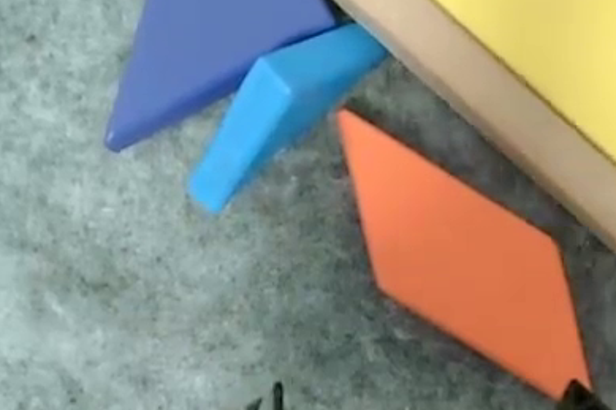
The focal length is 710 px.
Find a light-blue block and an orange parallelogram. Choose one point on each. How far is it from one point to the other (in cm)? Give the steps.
Light-blue block: pixel (298, 81), depth ~ 11.9 cm
Orange parallelogram: pixel (453, 255), depth ~ 13.5 cm
Offset across the image ~ 3.9 cm
Depth offset = 13.5 - 11.9 = 1.6 cm
Distance = sqrt(offset across the image**2 + depth offset**2) = sqrt(3.9**2 + 1.6**2) = 4.2 cm
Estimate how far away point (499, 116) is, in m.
0.13
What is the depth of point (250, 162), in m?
0.13
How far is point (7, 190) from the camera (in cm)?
14.6
